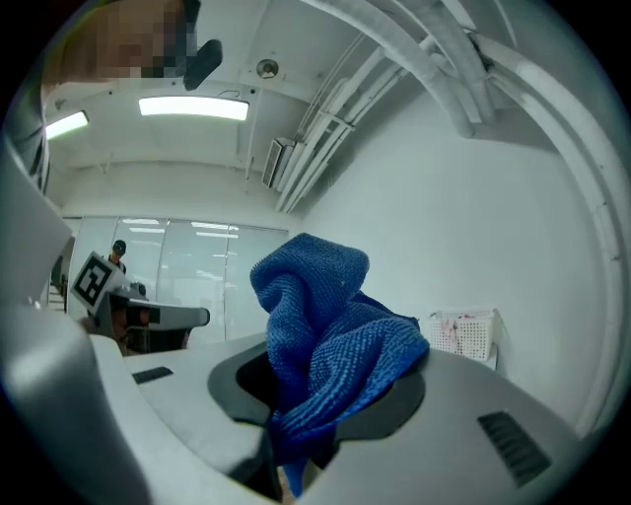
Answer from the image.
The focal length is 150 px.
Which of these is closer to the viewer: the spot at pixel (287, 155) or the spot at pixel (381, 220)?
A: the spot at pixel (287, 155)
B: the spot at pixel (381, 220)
B: the spot at pixel (381, 220)
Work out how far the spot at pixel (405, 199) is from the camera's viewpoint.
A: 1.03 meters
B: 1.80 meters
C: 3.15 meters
A: 1.03 meters
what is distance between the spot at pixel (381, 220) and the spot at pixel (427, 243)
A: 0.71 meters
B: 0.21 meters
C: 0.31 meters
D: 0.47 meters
D: 0.47 meters
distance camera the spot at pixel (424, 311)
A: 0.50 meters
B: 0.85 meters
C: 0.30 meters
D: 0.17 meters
B: 0.85 meters
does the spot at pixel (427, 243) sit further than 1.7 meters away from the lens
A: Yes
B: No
B: No
